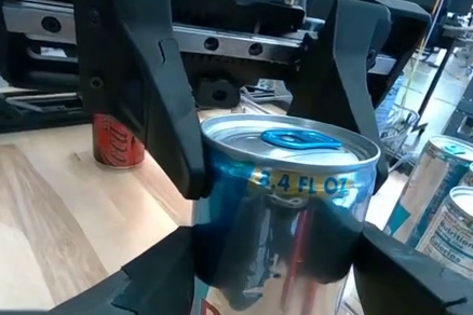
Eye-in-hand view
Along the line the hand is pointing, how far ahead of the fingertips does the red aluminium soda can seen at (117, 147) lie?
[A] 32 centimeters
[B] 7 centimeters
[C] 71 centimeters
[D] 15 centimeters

A

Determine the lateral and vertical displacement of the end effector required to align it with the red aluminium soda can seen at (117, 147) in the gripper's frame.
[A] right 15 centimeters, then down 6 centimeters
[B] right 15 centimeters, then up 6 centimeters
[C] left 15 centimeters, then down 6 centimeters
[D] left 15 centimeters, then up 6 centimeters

C

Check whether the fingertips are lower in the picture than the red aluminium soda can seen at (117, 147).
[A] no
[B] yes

B

